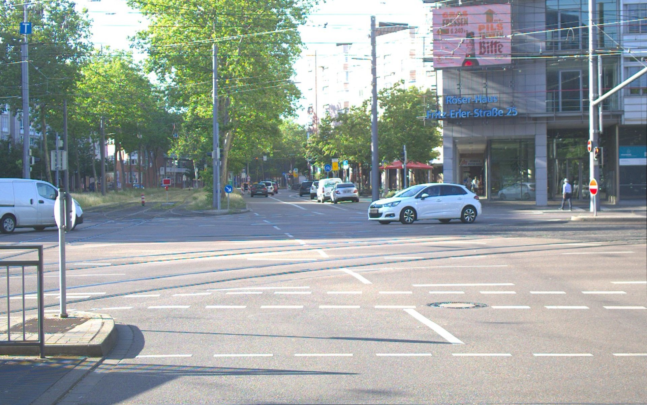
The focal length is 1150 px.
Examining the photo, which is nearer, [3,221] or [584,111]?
[3,221]

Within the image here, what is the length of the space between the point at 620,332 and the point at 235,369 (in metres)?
4.50

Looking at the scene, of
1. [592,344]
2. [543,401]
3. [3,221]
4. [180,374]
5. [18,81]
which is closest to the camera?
[543,401]

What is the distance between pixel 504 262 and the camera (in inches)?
849

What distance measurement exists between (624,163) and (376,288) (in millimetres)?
49446

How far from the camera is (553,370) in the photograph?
9.55 m

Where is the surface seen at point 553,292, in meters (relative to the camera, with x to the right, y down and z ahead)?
(3.27, 1.31, 16.27)

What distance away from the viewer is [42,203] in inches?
1547

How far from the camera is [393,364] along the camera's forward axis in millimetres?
9894

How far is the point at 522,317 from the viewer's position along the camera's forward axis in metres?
13.3

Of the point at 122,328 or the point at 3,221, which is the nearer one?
the point at 122,328

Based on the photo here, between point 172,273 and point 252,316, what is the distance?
6.99 metres

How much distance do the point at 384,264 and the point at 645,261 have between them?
4848 millimetres

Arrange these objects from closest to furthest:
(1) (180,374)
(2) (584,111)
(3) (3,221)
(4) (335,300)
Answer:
(1) (180,374)
(4) (335,300)
(3) (3,221)
(2) (584,111)

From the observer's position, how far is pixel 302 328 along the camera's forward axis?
12272 millimetres

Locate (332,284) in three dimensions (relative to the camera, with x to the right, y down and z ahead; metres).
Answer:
(0.16, 1.30, 17.45)

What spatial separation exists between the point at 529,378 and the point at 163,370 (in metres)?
3.00

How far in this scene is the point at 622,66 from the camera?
6350 centimetres

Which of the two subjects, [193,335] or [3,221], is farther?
[3,221]

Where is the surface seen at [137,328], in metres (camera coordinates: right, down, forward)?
(-1.94, 1.37, 12.23)

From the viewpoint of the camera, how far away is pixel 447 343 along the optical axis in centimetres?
1115

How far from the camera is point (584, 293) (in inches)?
628

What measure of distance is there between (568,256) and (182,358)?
46.6 feet
